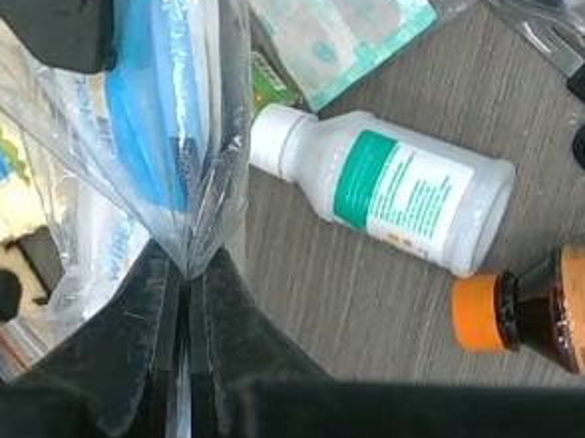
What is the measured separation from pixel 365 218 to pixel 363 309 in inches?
2.66

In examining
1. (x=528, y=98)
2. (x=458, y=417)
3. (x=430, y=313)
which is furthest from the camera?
(x=430, y=313)

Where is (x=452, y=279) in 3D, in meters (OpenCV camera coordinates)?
(0.064, 0.024, 0.333)

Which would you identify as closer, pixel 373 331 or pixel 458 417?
pixel 458 417

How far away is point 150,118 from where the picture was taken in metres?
0.127

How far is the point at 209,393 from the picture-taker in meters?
0.077

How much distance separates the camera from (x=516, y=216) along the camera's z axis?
31.6 cm

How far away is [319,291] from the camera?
14.17 inches

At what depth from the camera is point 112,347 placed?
0.297 feet

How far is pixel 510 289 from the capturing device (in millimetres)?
293

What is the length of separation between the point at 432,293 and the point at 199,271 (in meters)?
0.227

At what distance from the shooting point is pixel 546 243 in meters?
0.314

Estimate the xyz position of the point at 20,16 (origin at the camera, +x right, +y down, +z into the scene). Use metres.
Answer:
(-0.045, -0.033, 0.122)

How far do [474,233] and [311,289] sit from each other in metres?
0.101

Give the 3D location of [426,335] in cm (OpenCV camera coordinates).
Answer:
(5.5, 4.8, 34.2)

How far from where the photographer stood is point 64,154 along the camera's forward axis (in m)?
0.138

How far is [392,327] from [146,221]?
230 millimetres

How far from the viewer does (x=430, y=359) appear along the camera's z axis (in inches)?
13.49

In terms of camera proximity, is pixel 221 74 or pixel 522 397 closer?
pixel 522 397

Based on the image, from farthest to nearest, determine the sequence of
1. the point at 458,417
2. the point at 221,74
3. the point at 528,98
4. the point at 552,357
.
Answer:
1. the point at 528,98
2. the point at 552,357
3. the point at 221,74
4. the point at 458,417

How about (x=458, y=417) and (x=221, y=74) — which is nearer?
(x=458, y=417)
